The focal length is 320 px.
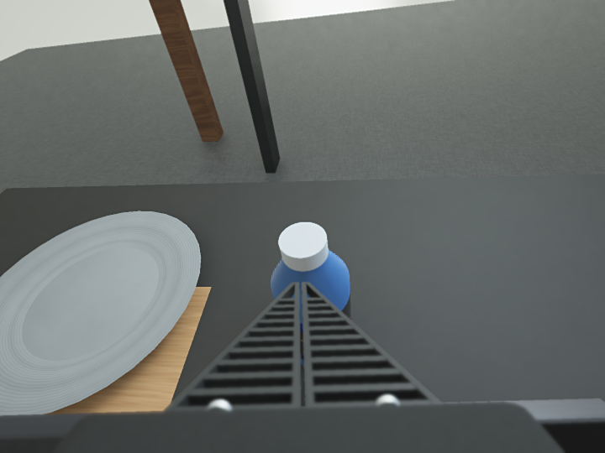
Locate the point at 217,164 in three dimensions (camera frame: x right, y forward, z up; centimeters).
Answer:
(-46.4, 175.2, 34.1)

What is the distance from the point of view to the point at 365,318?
0.991 feet

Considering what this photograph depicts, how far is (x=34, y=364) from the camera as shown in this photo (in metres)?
0.303

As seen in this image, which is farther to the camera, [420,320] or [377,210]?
[377,210]

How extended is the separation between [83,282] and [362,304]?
0.317m

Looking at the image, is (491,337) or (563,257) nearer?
(491,337)

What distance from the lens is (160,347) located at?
30.6 centimetres

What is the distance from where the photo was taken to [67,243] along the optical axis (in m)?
0.411

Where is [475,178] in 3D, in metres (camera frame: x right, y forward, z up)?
(0.227, 0.424, 0.064)

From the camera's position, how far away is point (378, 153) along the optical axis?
5.366 feet

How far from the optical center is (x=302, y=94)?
7.452 ft

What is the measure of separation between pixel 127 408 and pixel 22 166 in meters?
2.431

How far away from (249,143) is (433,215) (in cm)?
162.8

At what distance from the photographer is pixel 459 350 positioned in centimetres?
27.1

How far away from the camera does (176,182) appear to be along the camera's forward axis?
1.674 metres

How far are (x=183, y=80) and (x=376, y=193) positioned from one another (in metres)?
1.625

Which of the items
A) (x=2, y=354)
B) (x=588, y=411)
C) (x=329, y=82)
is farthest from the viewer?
(x=329, y=82)
